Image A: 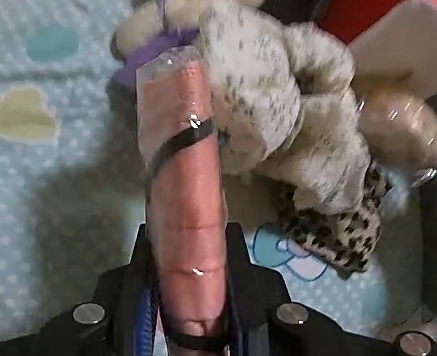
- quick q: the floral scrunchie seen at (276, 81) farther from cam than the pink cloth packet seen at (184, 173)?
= yes
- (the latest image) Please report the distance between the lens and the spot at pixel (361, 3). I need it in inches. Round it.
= 7
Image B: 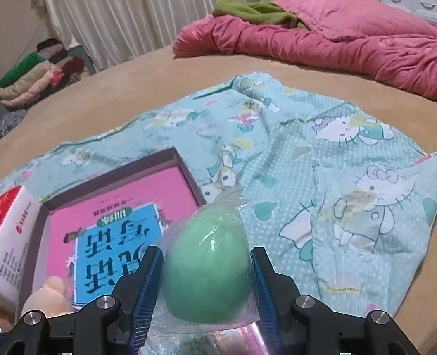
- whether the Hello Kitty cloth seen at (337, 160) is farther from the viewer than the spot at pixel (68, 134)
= no
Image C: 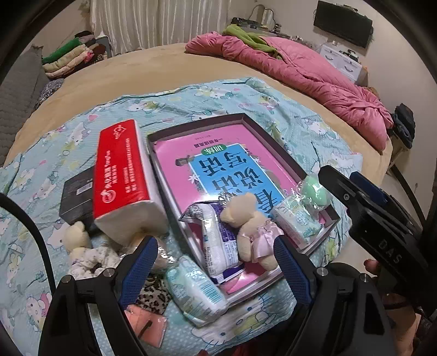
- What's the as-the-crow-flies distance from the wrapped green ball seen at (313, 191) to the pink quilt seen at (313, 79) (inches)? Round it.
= 25
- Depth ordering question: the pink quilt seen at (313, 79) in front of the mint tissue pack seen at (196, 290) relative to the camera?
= no
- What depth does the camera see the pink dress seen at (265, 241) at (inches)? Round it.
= 7
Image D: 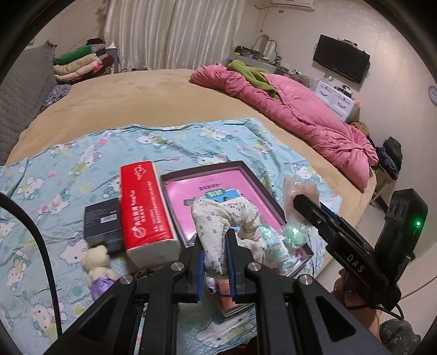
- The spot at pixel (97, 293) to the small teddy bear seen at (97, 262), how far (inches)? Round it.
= 2
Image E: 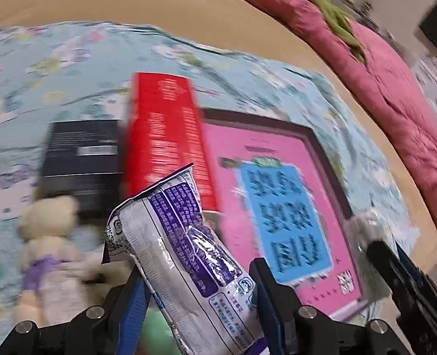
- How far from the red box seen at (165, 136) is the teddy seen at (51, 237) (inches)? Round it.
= 5
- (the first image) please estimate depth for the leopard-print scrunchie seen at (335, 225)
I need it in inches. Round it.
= 7
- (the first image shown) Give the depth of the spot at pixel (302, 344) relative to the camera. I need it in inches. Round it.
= 3
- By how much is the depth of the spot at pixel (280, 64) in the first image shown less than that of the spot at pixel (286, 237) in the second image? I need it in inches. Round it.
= 3
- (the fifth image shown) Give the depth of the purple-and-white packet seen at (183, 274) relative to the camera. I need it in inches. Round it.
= 4
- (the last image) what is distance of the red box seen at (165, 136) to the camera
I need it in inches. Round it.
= 8
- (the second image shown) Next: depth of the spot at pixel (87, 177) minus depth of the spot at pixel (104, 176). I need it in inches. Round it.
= 3
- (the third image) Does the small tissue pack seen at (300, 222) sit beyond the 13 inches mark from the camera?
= no
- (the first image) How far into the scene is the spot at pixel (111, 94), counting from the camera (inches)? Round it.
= 7
